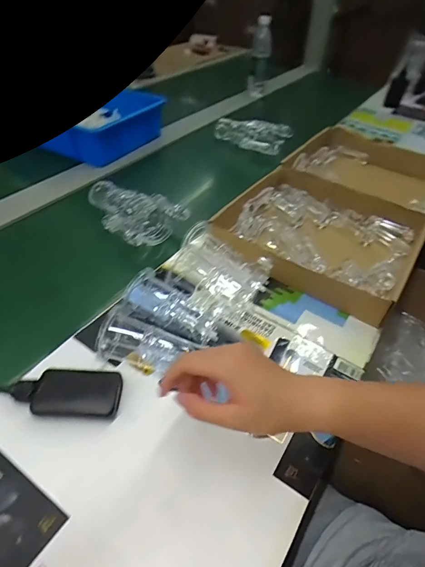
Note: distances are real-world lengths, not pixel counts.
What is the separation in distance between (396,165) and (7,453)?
985 millimetres

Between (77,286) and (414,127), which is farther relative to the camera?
(414,127)

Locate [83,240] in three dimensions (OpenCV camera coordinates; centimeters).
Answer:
(-25.4, -8.4, 70.4)

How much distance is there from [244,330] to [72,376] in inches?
8.93

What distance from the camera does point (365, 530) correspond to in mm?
436

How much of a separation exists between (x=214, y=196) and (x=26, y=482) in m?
1.015

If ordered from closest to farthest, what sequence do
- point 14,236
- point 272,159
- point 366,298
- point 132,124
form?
point 366,298 < point 14,236 < point 132,124 < point 272,159

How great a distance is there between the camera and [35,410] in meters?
0.382

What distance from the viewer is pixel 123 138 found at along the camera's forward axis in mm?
870

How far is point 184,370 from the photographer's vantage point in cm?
31.1

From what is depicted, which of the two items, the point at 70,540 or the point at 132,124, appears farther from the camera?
the point at 132,124

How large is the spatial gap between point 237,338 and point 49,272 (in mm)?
413

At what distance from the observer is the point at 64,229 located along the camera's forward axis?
69.2 centimetres

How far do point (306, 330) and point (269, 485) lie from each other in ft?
0.681

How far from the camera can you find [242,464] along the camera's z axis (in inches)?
14.61

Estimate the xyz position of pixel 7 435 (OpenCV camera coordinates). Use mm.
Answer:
(-211, 156, 369)

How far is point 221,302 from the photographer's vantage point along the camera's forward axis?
1.678 feet

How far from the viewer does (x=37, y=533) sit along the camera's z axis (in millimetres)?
319

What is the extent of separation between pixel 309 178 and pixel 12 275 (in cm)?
61.2

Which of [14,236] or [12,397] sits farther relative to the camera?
[14,236]

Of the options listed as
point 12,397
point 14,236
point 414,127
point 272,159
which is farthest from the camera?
point 414,127

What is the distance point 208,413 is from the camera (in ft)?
0.993

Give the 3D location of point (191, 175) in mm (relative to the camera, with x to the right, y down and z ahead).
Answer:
(-71, -370, 1233)
